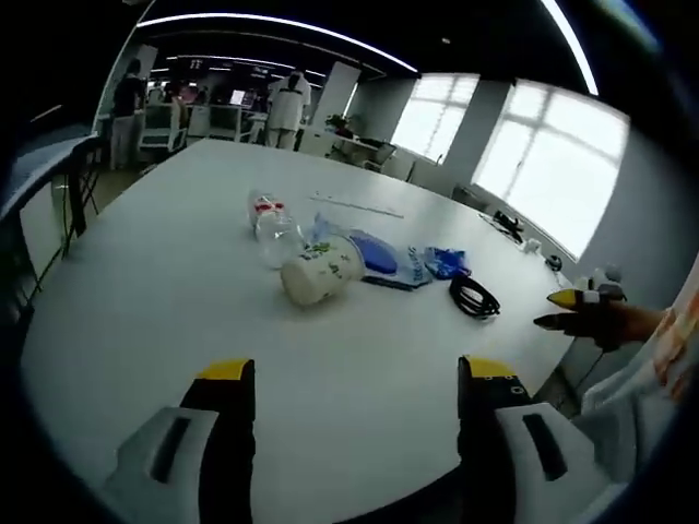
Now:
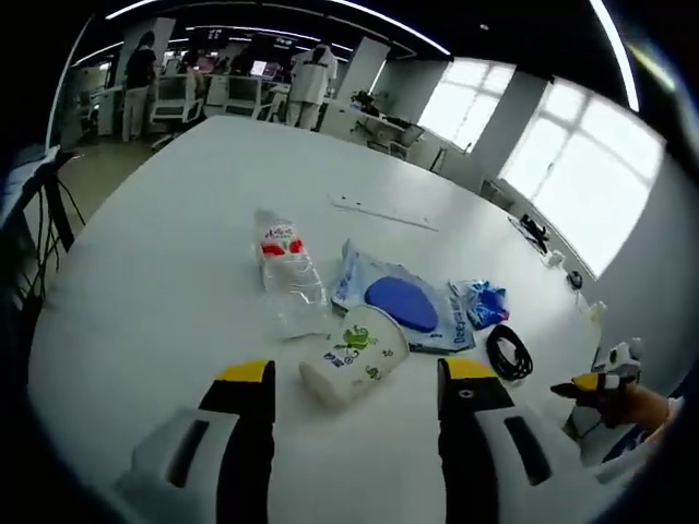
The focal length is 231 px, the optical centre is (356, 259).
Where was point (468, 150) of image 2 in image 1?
[439, 161]
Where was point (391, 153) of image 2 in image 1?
[365, 169]
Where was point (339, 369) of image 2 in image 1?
[308, 261]
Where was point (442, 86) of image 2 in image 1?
[412, 103]
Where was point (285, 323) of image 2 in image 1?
[272, 260]
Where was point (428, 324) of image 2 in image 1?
[388, 266]
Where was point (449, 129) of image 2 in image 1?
[421, 144]
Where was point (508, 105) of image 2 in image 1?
[474, 113]
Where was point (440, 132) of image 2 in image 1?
[412, 148]
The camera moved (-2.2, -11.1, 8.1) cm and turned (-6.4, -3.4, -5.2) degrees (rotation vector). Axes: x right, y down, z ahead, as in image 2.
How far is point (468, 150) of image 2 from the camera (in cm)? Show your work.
Match in image 1: (439, 161)
Lens distortion: too large to triangulate
Depth by eye ≈ 291.5 cm
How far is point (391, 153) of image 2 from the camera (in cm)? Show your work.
Match in image 1: (365, 169)
Lens distortion: too large to triangulate
Depth by eye ≈ 282.5 cm
